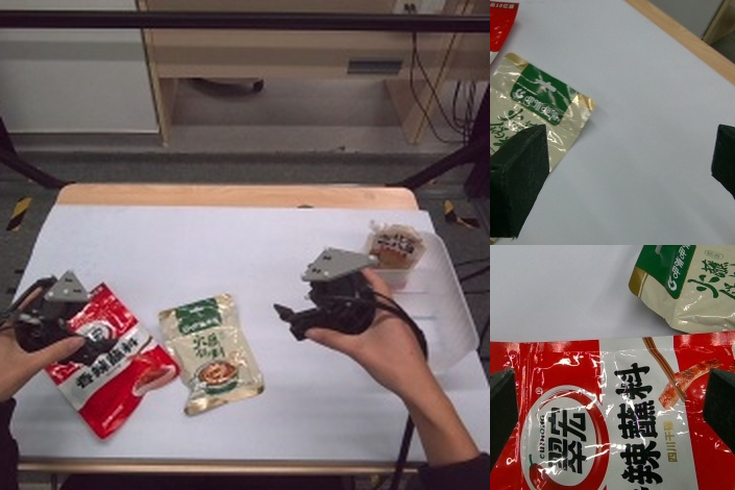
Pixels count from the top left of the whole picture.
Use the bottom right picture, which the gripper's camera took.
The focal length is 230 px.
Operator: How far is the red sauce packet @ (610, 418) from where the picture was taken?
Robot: Approximately 16.5 cm.
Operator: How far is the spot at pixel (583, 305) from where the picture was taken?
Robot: Approximately 20.7 cm.
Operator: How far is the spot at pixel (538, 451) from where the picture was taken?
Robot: Approximately 15.5 cm.
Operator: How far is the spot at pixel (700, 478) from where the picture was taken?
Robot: Approximately 14.6 cm.
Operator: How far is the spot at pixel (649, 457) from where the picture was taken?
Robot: Approximately 15.6 cm.
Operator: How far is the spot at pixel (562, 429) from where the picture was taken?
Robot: Approximately 16.0 cm.
